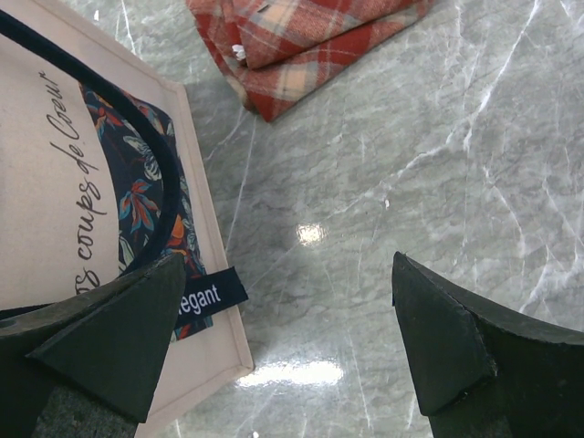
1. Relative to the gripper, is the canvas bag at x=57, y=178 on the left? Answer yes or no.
yes
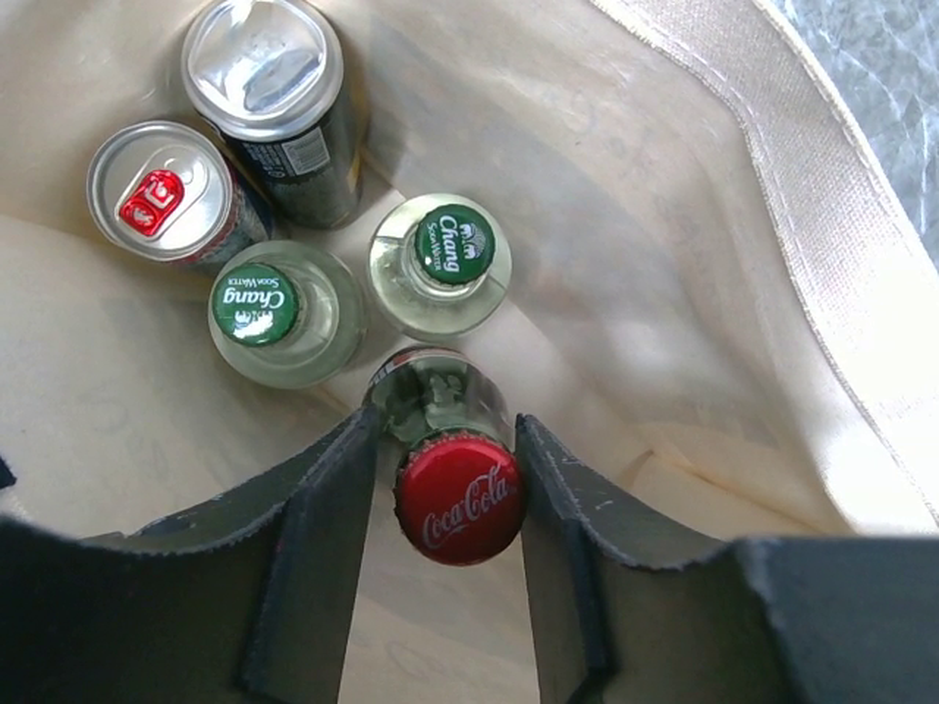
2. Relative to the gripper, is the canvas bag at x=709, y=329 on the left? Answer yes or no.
no
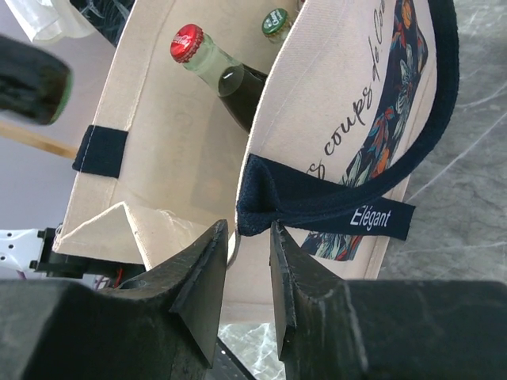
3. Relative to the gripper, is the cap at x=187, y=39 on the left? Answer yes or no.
yes
